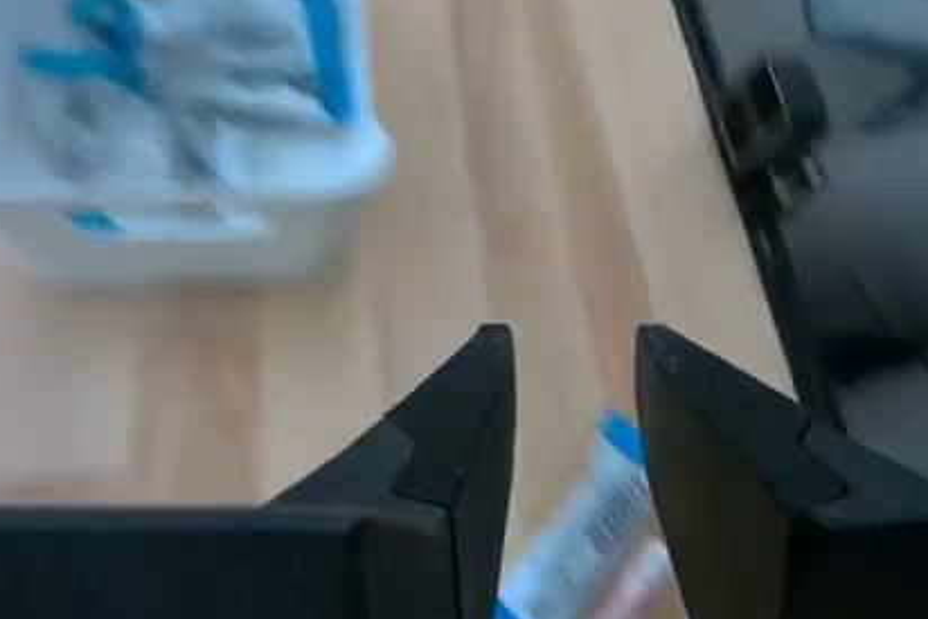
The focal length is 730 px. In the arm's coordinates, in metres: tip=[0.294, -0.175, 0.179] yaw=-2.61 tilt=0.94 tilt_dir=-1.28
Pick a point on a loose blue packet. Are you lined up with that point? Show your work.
Loose blue packet: pixel (577, 534)
Going straight down, the gripper lands at: (385, 541)
Offset right in the picture ≈ 0.068 m
Offset up in the picture ≈ 0.003 m
Picture right, in the arm's axes = (cos(yaw), sin(yaw)) = (cos(-2.61), sin(-2.61)) = (-0.862, -0.507)
Picture up, in the arm's axes = (-sin(yaw), cos(yaw)) = (0.507, -0.862)
Move = offset right · picture right + offset up · picture up = 0.068 · (-0.862, -0.507) + 0.003 · (0.507, -0.862) = (-0.057, -0.037) m
Goal = tip + move = (0.294, -0.175) + (-0.057, -0.037) = (0.237, -0.212) m
Distance to move = √((-0.057)² + (-0.037)²) = 0.068 m
Lined up (within 0.02 m)? 0.068 ≥ 0.02, so no
